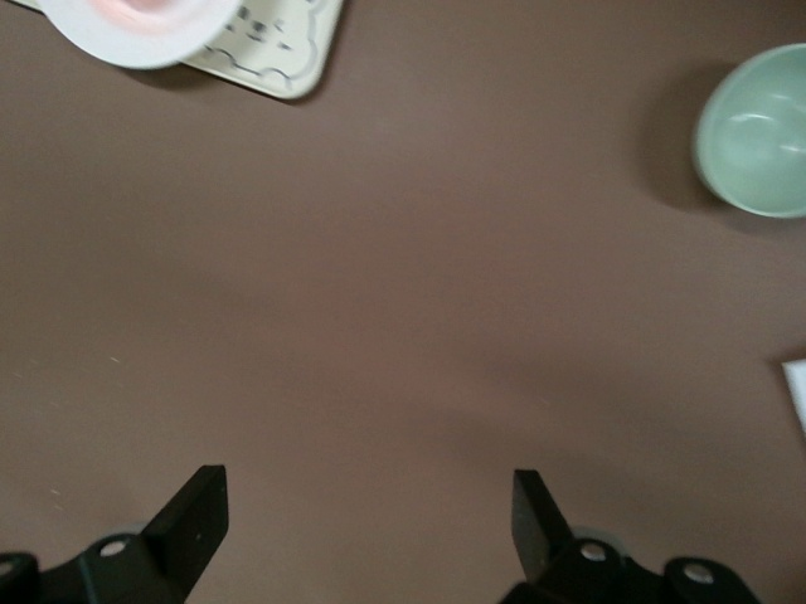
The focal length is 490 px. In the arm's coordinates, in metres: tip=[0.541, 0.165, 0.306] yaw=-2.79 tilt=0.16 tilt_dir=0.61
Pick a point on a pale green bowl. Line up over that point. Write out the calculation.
Pale green bowl: at (751, 128)
Spot straight below the gripper: (443, 315)
Error right in the picture ≈ 0.252 m
Error up in the picture ≈ 0.159 m
Picture right, in the arm's axes = (cos(yaw), sin(yaw)) = (cos(-2.79), sin(-2.79)) = (-0.939, -0.344)
Picture up, in the arm's axes = (-sin(yaw), cos(yaw)) = (0.344, -0.939)
Move = error right × picture right + error up × picture up = 0.252 × (-0.939, -0.344) + 0.159 × (0.344, -0.939) = (-0.182, -0.236) m
Target = tip + move = (0.541, 0.165) + (-0.182, -0.236) = (0.359, -0.071) m
Length of the move = √((-0.182)² + (-0.236)²) = 0.298 m
Already lined up (within 0.02 m)? 0.298 ≥ 0.02, so no
